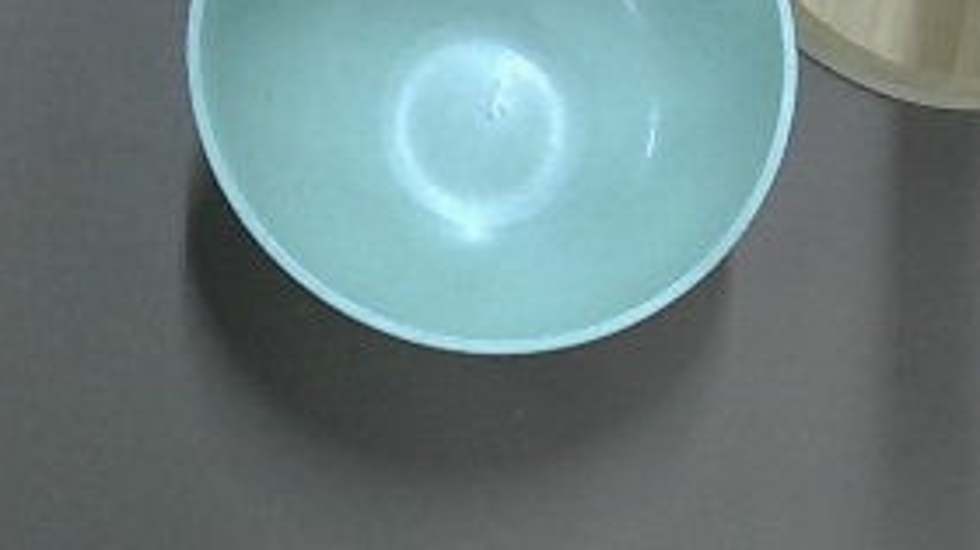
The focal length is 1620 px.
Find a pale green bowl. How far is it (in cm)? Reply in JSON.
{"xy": [495, 33], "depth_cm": 40.5}
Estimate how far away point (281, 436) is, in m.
0.397
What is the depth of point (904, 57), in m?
0.416
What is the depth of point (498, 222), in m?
0.400
